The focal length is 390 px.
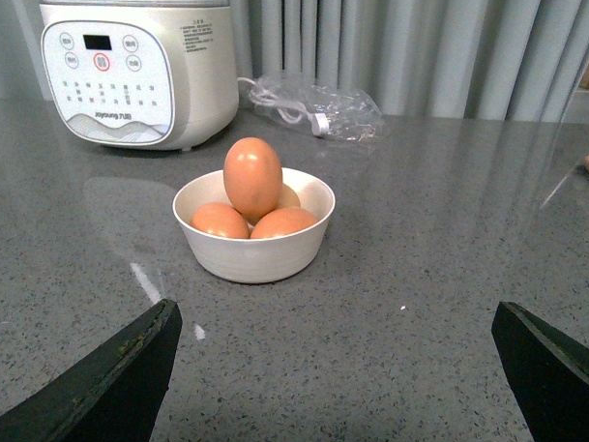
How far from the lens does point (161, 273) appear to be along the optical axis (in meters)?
0.284

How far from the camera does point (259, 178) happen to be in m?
0.269

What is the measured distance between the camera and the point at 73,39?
407 millimetres

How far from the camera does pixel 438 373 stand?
8.29 inches

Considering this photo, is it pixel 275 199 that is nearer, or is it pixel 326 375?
pixel 326 375

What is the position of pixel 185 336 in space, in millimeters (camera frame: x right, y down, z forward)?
(-66, 70, 233)

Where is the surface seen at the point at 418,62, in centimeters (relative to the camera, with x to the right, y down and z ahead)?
(21.4, -27.4, 66.1)

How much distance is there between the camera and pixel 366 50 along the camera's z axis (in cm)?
64.7

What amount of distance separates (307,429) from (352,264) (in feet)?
0.451

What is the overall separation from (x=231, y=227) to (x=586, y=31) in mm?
652

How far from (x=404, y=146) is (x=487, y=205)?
18.0 centimetres

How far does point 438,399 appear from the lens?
0.647 feet

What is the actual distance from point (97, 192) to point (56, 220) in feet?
0.187

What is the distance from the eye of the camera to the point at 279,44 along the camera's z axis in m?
0.634

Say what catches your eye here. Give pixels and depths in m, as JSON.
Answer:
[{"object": "bowl", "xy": [254, 259], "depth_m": 0.250}]

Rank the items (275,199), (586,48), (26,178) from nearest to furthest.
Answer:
(275,199) < (26,178) < (586,48)

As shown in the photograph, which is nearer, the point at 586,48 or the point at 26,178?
the point at 26,178

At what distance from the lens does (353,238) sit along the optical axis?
331mm
